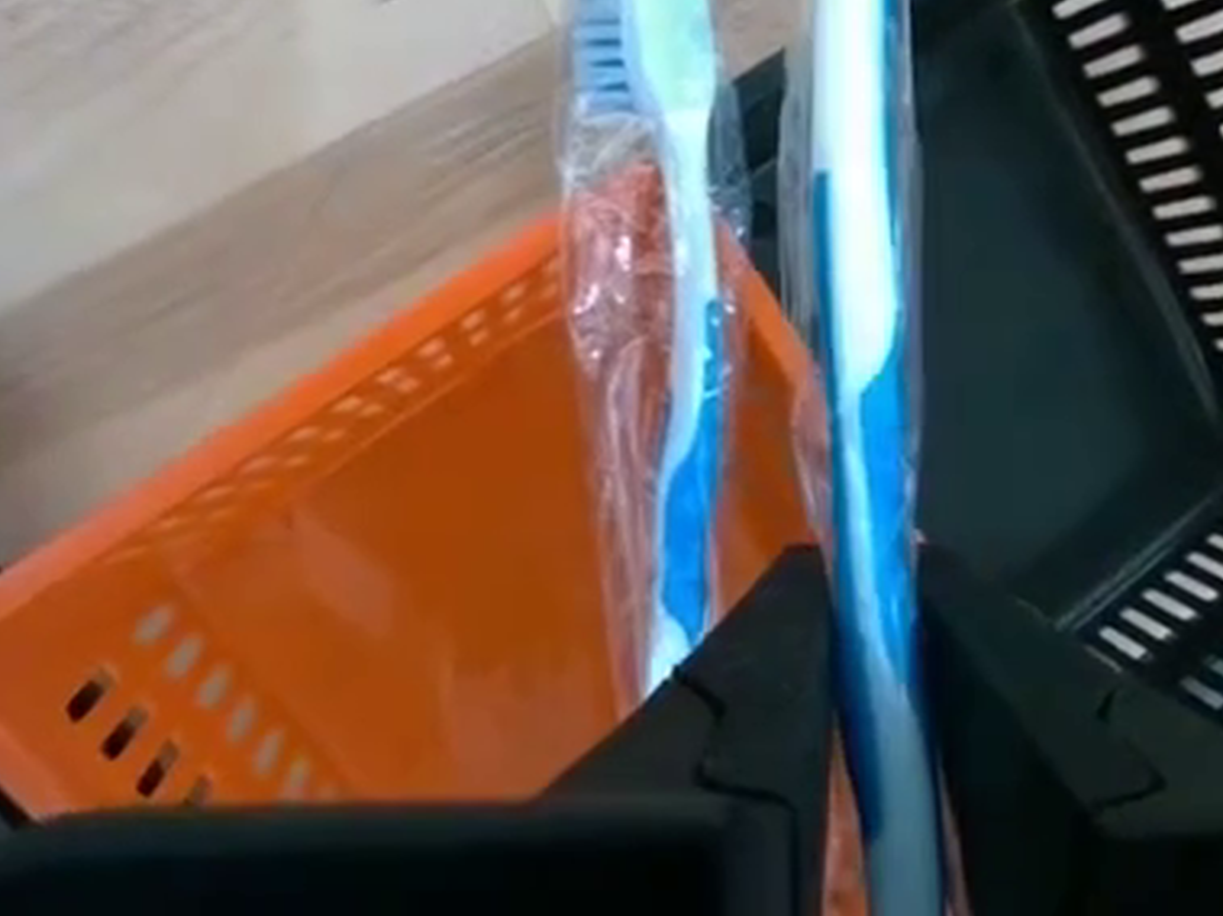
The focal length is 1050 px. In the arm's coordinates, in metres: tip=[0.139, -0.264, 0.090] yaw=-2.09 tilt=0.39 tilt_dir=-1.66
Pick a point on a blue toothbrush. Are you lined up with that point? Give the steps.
Blue toothbrush: at (853, 195)
Spot straight below the gripper: (636, 403)
Offset right in the picture ≈ -0.009 m (as if seen from straight overhead; perspective puts the point's pixel right of the landing spot)
Offset up in the picture ≈ 0.040 m
Picture right, in the arm's axes = (cos(yaw), sin(yaw)) = (cos(-2.09), sin(-2.09)) = (-0.496, -0.868)
Picture up, in the arm's axes = (-sin(yaw), cos(yaw)) = (0.868, -0.496)
Move = offset right * picture right + offset up * picture up = -0.009 * (-0.496, -0.868) + 0.040 * (0.868, -0.496) = (0.039, -0.012) m
Target = tip + move = (0.139, -0.264) + (0.039, -0.012) = (0.178, -0.276) m
Distance to move = sqrt(0.039^2 + (-0.012)^2) = 0.041 m
Lined up (within 0.02 m)? 0.041 >= 0.02, so no
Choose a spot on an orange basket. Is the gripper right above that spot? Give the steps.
Orange basket: at (372, 582)
Spot straight below the gripper: (636, 403)
Offset right in the picture ≈ -0.050 m
Offset up in the picture ≈ -0.029 m
Picture right, in the arm's axes = (cos(yaw), sin(yaw)) = (cos(-2.09), sin(-2.09)) = (-0.496, -0.868)
Picture up, in the arm's axes = (-sin(yaw), cos(yaw)) = (0.868, -0.496)
Move = offset right * picture right + offset up * picture up = -0.050 * (-0.496, -0.868) + (-0.029) * (0.868, -0.496) = (0.000, 0.058) m
Target = tip + move = (0.139, -0.264) + (0.000, 0.058) = (0.139, -0.206) m
Distance to move = sqrt(0.000^2 + 0.058^2) = 0.058 m
Lined up (within 0.02 m)? 0.058 >= 0.02, so no
